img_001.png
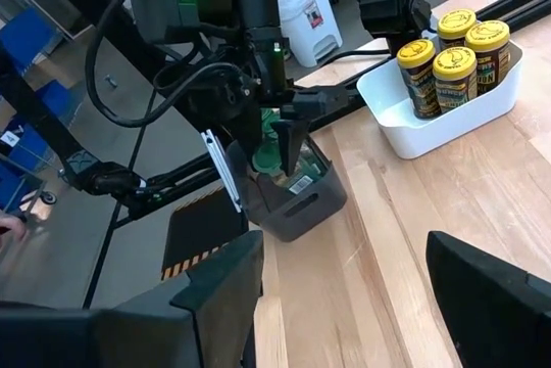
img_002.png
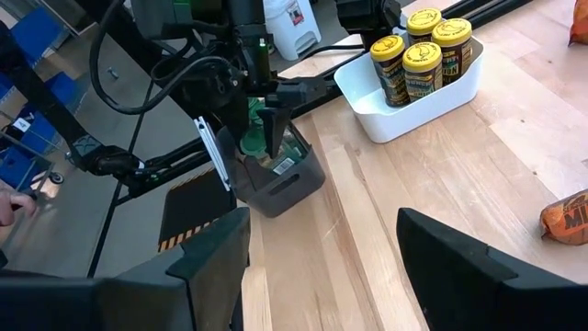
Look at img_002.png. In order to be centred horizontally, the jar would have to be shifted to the left.
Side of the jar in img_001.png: right.
